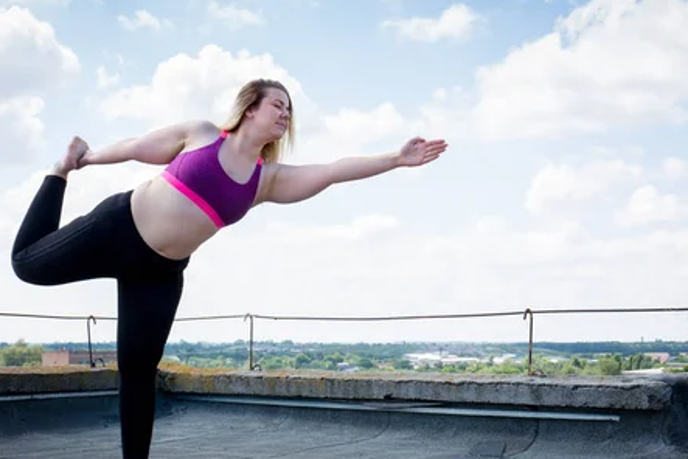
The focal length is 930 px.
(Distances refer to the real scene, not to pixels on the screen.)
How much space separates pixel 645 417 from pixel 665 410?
133mm

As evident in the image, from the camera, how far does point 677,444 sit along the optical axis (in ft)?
19.1

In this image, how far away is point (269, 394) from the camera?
7712mm

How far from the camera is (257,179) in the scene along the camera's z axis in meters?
4.41

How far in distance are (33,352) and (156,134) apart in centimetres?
483

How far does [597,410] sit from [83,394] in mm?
4385

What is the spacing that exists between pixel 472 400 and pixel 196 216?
3.08 meters

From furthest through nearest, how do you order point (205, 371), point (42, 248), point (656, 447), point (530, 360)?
point (205, 371) → point (530, 360) → point (656, 447) → point (42, 248)

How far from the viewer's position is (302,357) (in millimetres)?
8592

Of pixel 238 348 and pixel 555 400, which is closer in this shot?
pixel 555 400

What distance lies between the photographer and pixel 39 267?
4.33m

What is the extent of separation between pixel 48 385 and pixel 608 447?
15.0 feet

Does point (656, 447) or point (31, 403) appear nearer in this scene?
point (656, 447)

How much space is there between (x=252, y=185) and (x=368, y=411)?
3158 mm

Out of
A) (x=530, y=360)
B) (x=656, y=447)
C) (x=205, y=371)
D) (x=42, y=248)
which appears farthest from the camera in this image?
(x=205, y=371)

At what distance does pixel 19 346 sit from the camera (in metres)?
8.54

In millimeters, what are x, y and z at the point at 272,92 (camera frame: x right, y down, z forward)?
(-345, -663, 4481)

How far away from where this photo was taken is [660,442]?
5.80 metres

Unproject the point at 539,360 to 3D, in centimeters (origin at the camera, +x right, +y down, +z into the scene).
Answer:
(146, 98, 698)

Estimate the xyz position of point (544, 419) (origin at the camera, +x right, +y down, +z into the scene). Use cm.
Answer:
(132, 126, 618)

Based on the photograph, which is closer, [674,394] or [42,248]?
[42,248]

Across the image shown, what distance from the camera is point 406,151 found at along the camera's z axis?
4.43 m

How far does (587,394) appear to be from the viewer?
6036 mm
